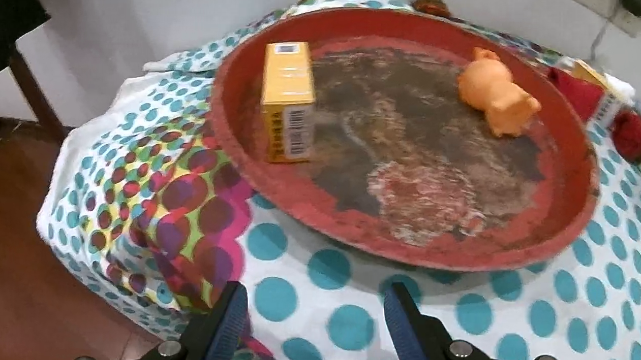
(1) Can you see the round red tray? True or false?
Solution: true
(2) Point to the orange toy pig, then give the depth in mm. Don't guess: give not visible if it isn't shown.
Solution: (497, 97), 210 millimeters
